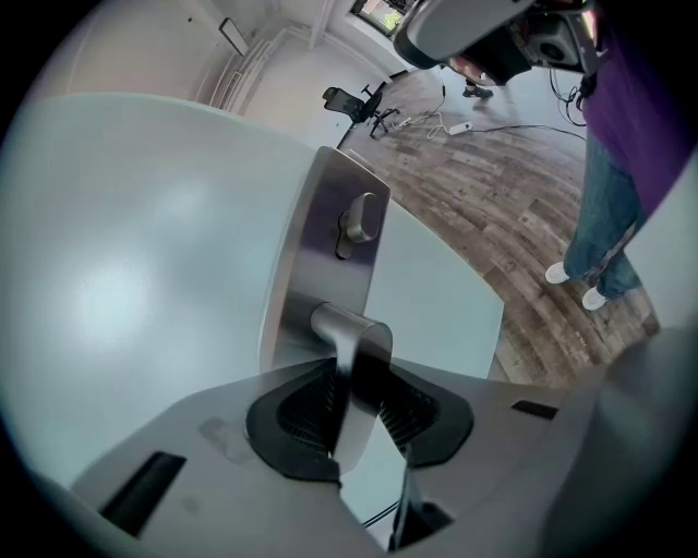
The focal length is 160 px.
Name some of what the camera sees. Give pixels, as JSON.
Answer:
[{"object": "handle", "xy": [349, 327]}]

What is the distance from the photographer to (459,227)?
3.221ft

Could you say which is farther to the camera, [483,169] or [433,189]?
[433,189]

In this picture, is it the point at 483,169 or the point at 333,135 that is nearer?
the point at 483,169

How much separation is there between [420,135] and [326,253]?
2.167 meters

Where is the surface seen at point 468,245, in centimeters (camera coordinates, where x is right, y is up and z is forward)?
(74.3, 20.8, 91.5)

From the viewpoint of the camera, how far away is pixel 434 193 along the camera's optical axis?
118.9 cm

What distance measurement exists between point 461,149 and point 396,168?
0.777 meters

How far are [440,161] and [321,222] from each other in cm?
165.9

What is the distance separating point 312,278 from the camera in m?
0.114

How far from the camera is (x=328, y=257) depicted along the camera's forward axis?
4.59 inches

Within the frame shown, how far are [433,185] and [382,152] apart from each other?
125.2 centimetres

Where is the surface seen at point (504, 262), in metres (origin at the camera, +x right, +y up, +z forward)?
(0.849, 0.090, 0.722)

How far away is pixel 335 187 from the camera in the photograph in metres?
0.115

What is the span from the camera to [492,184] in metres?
0.806

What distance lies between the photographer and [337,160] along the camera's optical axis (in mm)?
115

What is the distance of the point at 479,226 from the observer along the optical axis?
2.854 ft

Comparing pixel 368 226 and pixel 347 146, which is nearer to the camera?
pixel 368 226
